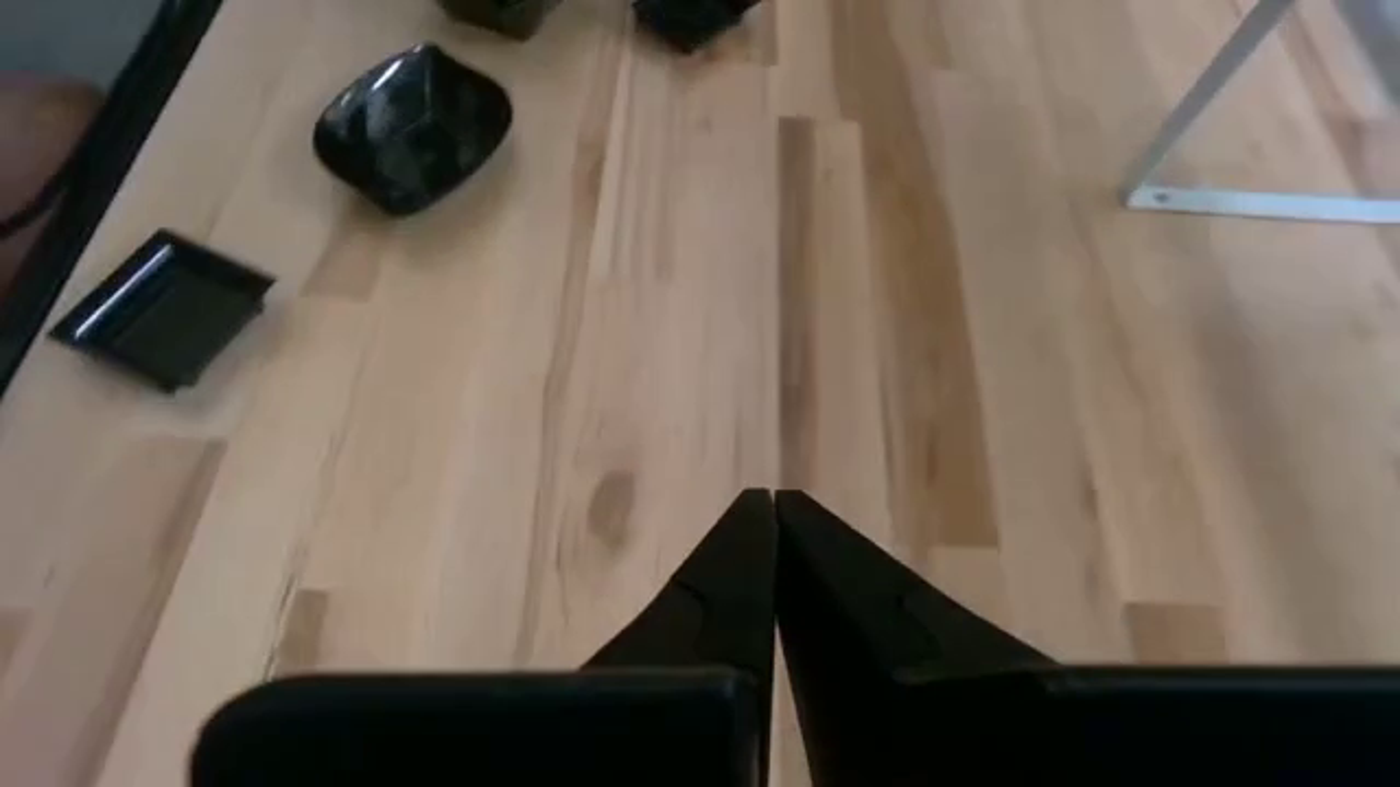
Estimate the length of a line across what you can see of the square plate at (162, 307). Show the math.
Real size ≈ 6.1 cm
Edge pixels: (131, 373), (194, 243)
Size in the image = √((194 - 131)² + (373 - 243)²) = 144 px
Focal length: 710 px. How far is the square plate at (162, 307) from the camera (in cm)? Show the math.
Distance from the camera = focal length × real size / size in the image = 710 × 6.1 / 144 = 30.1 cm
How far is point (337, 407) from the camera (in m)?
0.289
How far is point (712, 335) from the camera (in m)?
0.315
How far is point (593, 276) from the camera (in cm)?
32.7
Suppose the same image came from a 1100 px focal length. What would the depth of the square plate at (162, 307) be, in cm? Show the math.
Distance from the camera = focal length × real size / size in the image = 1100 × 6.1 / 144 = 46.6 cm
